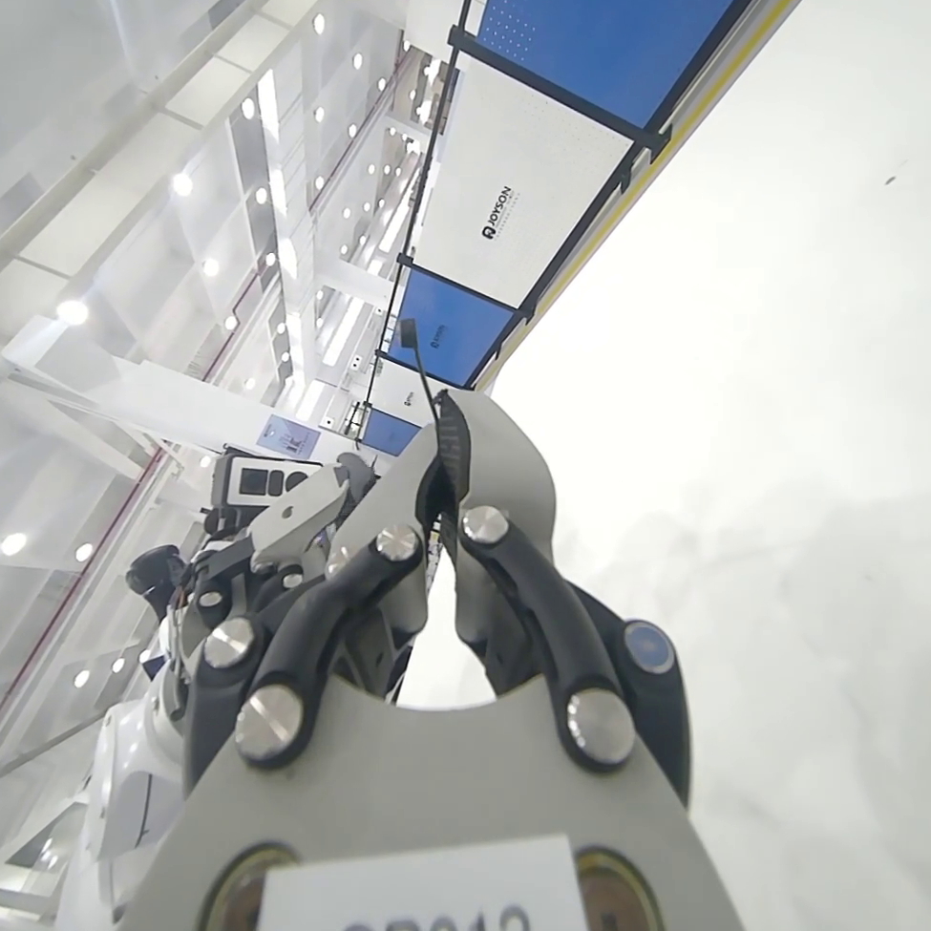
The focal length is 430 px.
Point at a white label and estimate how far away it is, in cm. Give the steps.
Position in the image: (508, 898)
Edge pixels: (264, 896), (580, 896)
Size in pixels = 580 - 264 = 316 px
Actual size: about 3.5 cm
Distance from the camera = focal length * actual size / size in pixels = 430 * 3.5 / 316 = 4.8 cm
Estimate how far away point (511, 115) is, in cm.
214.0
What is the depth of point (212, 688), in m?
0.067
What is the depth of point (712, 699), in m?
0.163
